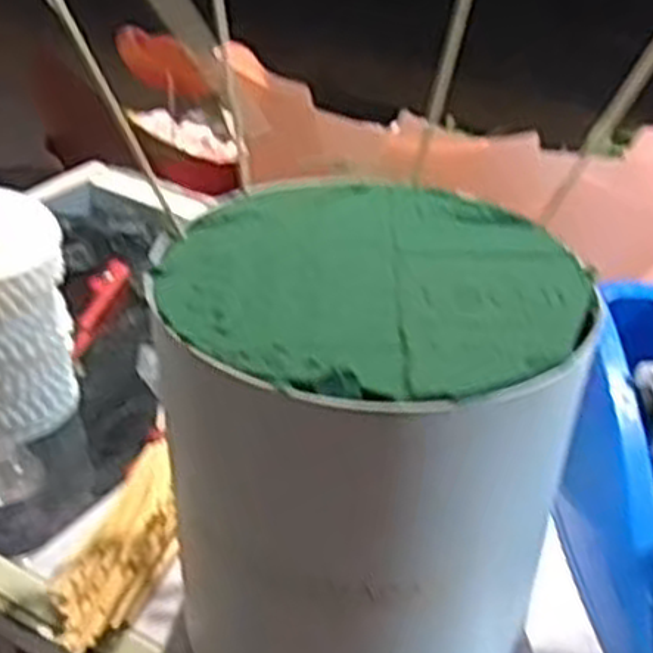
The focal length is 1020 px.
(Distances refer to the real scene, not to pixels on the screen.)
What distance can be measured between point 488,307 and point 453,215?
0.239 ft

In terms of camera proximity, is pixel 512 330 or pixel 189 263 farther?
pixel 189 263

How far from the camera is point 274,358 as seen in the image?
0.350 m

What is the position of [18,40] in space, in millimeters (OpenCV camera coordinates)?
(-444, -408, 1565)

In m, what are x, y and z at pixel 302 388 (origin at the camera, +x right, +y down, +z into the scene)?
(-0.008, 0.021, 0.339)

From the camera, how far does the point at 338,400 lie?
337 mm

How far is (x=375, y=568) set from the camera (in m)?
0.376

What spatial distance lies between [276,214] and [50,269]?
0.184 meters

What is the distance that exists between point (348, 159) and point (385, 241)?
0.538 meters

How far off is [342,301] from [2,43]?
1.330 m

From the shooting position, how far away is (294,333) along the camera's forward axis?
0.366 m

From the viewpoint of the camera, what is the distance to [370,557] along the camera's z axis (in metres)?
0.375

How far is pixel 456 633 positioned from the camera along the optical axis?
0.443 metres

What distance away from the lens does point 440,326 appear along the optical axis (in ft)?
1.213

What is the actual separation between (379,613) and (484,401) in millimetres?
102

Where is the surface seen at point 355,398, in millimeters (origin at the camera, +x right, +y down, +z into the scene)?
(10, 24, 338)

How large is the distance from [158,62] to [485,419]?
122.4cm

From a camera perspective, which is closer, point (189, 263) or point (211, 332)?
point (211, 332)

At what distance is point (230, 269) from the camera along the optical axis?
0.401m

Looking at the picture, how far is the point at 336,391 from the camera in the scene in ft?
1.107
